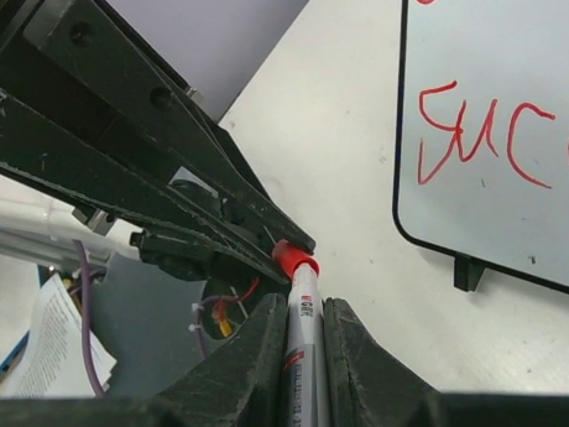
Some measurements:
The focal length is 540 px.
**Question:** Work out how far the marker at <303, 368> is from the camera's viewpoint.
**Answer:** approximately 10.6 centimeters

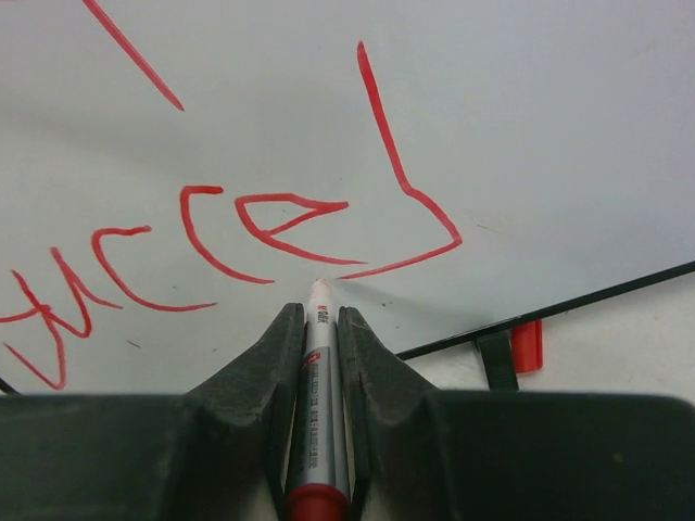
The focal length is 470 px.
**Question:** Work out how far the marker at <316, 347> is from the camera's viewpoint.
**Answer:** approximately 11.6 centimeters

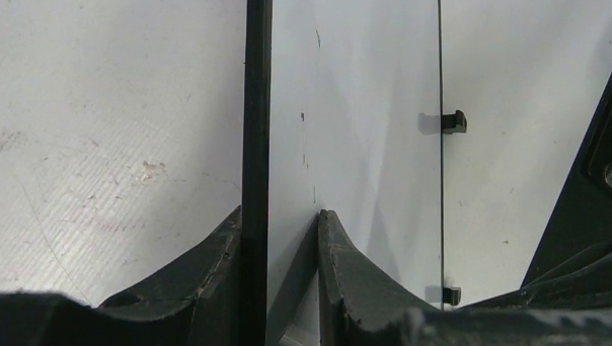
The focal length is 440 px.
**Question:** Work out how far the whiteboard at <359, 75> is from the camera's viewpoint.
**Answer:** approximately 19.3 centimeters

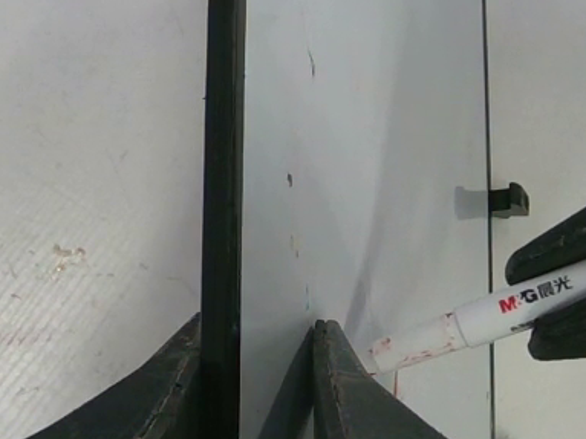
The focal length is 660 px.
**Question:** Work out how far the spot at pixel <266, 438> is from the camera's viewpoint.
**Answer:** approximately 11.9 centimeters

